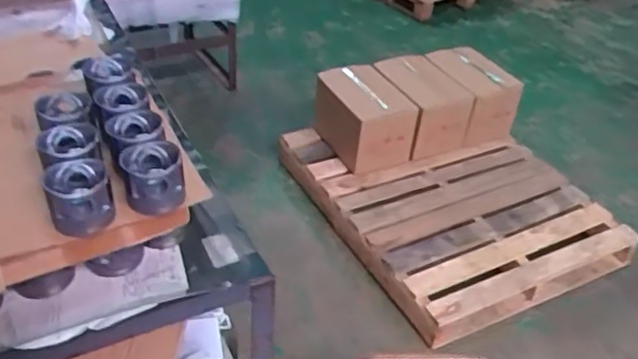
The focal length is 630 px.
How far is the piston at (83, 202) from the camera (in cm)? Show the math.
Edge pixels: (78, 159), (78, 237)
Physical span ≈ 10.8 cm
Apparent span = 237 - 159 = 78 px
Distance from the camera = focal length · physical span / apparent span = 630 · 10.8 / 78 = 87.2 cm
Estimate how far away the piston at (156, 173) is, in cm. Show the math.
Edge pixels: (153, 141), (152, 215)
Physical span ≈ 10.8 cm
Apparent span = √((153 - 152)² + (215 - 141)²) = 74 px
Distance from the camera = focal length · physical span / apparent span = 630 · 10.8 / 74 = 91.9 cm
